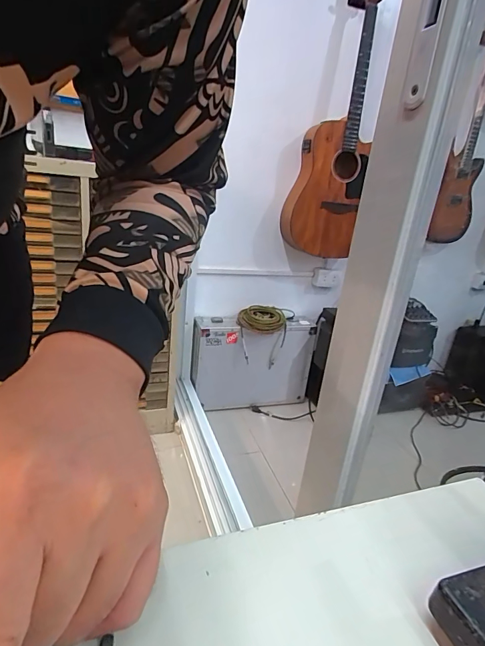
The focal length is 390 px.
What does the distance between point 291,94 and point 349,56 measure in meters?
0.235

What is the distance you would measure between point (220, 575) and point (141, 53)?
1.025ft

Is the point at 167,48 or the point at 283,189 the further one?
the point at 283,189

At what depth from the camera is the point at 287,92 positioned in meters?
1.495

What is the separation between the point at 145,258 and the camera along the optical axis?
11.01 inches

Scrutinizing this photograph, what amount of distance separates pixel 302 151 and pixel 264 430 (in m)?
1.152

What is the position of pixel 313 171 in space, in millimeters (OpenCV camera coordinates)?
(273, -583, 1478)

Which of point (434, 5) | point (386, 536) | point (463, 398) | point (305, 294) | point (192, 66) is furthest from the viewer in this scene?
point (463, 398)

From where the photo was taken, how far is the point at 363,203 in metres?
0.481

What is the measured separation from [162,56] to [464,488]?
1.173 ft

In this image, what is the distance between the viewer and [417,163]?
37.5cm

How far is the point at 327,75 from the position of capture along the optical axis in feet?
4.714

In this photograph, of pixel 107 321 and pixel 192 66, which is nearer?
pixel 107 321

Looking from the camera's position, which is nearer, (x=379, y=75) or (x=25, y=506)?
(x=25, y=506)

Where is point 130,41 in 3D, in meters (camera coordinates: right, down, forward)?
(-0.070, -0.177, 0.241)

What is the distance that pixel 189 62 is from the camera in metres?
0.261

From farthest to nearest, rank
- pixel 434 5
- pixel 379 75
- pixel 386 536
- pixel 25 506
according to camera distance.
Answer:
pixel 379 75 > pixel 434 5 > pixel 386 536 > pixel 25 506

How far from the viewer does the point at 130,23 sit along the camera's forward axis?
23.5cm

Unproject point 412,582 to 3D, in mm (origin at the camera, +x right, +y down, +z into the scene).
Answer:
(90, 138, 204)

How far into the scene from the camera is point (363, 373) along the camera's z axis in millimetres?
457

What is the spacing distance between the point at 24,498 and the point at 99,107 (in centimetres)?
27.8

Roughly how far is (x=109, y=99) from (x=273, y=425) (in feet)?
5.024

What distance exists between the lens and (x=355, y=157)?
4.874 feet
